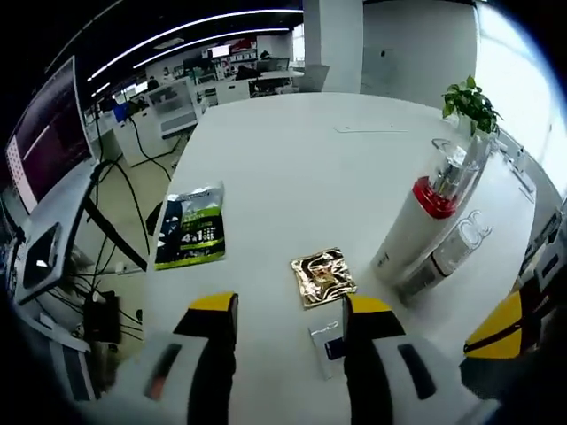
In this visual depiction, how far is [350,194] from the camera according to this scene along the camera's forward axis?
30.2 cm

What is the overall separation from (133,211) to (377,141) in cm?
206.3

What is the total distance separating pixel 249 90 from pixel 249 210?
2.209 m

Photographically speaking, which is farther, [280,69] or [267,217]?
[280,69]

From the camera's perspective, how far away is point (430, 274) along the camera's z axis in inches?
4.91

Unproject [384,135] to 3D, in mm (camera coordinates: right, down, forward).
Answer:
(298, -233, 476)

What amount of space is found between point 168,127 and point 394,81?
10.869 ft

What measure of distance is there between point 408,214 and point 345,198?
0.540 feet

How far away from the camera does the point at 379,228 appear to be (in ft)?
0.818

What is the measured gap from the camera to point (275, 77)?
73.54 inches

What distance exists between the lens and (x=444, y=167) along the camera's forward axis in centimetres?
9.4

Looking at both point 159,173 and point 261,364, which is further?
point 159,173

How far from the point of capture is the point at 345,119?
22.37 inches

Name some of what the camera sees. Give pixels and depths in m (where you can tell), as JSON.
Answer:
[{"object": "small blue-printed sachet", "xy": [329, 342], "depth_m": 0.155}, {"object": "gold foil sachet", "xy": [323, 276], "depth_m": 0.207}, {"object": "clear jar", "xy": [458, 243]}, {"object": "white table", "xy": [293, 150], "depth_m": 0.408}, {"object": "green sachet", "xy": [190, 228], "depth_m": 0.262}, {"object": "potted plant", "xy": [469, 102]}]

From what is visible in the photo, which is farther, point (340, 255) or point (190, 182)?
point (190, 182)

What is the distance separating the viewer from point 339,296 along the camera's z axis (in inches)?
7.43

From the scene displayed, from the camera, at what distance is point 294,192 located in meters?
0.310

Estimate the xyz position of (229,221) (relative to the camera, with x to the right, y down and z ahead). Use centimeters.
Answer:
(-8.7, 1.4, 27.3)
